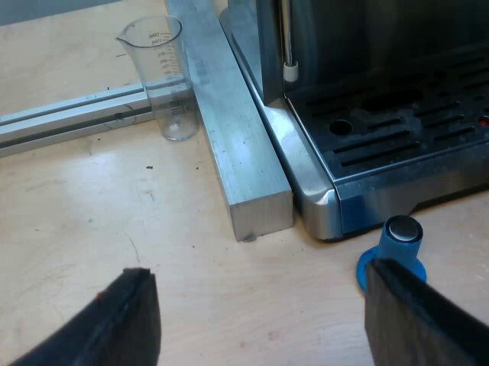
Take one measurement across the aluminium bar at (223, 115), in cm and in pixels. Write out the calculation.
Physical size ≈ 5.0 cm
Edge pixels: (203, 122), (255, 106)
Size in pixels = √((255 - 203)² + (122 - 106)²) = 54 px
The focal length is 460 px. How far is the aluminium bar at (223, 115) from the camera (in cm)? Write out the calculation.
Depth = focal length · physical size / size in pixels = 460 · 5.0 / 54 = 42.6 cm
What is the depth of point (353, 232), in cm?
38.9
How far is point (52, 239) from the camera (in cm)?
41.6
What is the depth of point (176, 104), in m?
0.445
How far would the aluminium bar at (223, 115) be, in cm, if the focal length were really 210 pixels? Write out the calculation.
Depth = focal length · physical size / size in pixels = 210 · 5.0 / 54 = 19.4 cm
